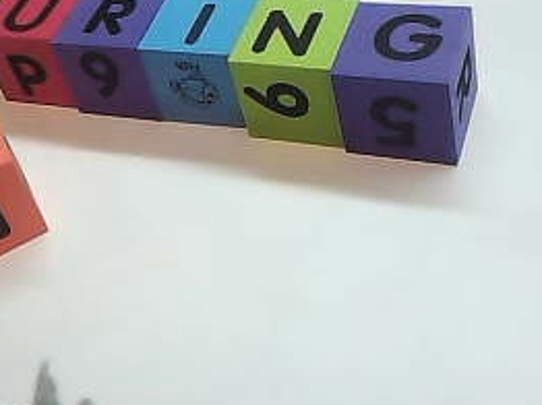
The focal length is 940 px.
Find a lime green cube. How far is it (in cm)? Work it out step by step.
Pixel: (280, 60)
Edges: (230, 60), (330, 70)
Span in the image = √((330 − 230)² + (70 − 60)²) = 100 px
Actual span ≈ 4.7 cm
Distance from the camera = focal length × actual span ÷ span in the image = 940 × 4.7 ÷ 100 = 44.2 cm
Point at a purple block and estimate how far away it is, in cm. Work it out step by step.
Pixel: (404, 69)
Edges: (401, 158), (407, 7)
Span in the image = √((407 − 401)² + (158 − 7)²) = 151 px
Actual span ≈ 6.7 cm
Distance from the camera = focal length × actual span ÷ span in the image = 940 × 6.7 ÷ 151 = 41.7 cm
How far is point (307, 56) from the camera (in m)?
0.413
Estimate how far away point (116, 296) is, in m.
0.405
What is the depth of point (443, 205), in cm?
39.6
